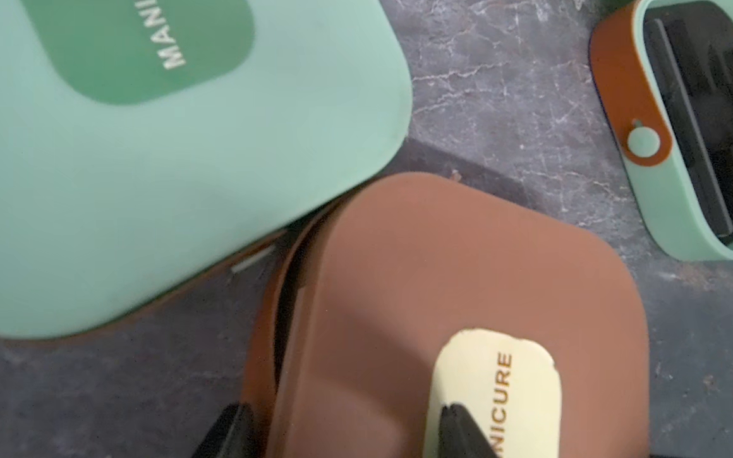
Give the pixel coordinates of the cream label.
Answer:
(504, 381)

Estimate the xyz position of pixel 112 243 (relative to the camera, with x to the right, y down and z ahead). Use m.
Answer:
(-0.045, 0.002, 0.073)

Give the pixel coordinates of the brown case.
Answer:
[387, 271]

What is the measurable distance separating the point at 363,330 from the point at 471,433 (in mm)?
28

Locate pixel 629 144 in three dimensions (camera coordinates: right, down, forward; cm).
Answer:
(10.6, -3.3, 17.7)

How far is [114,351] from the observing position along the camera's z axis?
0.10m

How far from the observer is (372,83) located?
0.332 feet

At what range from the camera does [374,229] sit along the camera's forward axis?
0.10 m

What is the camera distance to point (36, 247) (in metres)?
0.07

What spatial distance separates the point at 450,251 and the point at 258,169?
0.165 ft

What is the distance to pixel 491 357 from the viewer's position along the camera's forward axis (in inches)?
4.25

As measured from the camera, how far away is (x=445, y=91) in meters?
0.15

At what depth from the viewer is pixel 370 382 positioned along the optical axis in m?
0.09

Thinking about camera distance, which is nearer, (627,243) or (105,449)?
(105,449)

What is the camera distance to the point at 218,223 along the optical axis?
3.23 inches

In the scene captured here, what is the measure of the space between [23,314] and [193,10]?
0.202ft

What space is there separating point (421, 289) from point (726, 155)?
18.6 cm

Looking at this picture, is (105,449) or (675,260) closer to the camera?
(105,449)

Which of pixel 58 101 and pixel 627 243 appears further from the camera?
pixel 627 243
